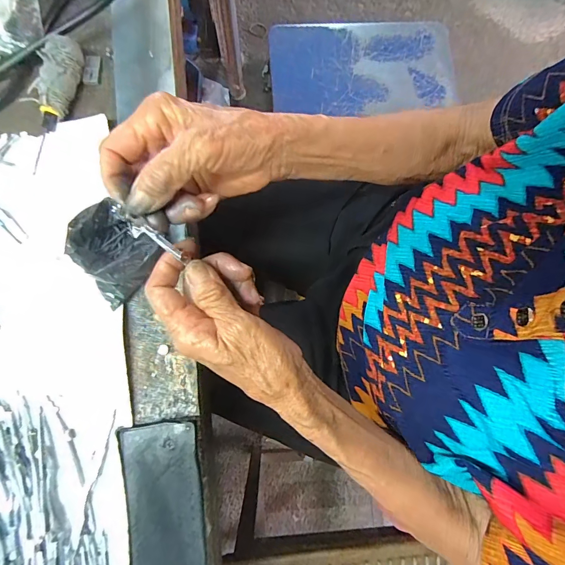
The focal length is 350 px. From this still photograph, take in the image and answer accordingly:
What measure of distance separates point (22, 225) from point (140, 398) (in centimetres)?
17.9

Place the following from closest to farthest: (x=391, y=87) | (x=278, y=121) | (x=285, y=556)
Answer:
1. (x=278, y=121)
2. (x=285, y=556)
3. (x=391, y=87)

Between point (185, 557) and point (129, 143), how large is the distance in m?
0.284

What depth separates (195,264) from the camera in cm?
21.8

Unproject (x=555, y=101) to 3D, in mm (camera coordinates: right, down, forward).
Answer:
(168, -111, 209)

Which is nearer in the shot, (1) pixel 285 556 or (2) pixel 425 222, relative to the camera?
(2) pixel 425 222

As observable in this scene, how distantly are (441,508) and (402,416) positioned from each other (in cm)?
6.4

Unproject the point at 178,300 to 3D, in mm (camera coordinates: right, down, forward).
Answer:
(-64, 11, 216)

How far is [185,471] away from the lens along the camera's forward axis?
10.32 inches

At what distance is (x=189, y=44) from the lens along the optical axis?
42.97 inches

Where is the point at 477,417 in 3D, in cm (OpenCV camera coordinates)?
(12.3, 8.5, 21.5)

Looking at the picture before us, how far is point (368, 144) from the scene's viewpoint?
0.870ft

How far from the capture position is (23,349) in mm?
283

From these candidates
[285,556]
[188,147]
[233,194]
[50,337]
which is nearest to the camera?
[188,147]

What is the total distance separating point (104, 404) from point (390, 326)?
9.25 inches

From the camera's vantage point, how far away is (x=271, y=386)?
204 mm

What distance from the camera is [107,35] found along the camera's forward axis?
0.339 meters

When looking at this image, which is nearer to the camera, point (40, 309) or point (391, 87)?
point (40, 309)

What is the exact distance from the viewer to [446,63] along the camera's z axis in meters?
0.951

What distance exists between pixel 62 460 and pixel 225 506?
2.445 ft

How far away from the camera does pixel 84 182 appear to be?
30.5 centimetres

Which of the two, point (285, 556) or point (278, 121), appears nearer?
point (278, 121)

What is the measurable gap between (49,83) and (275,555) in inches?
21.88
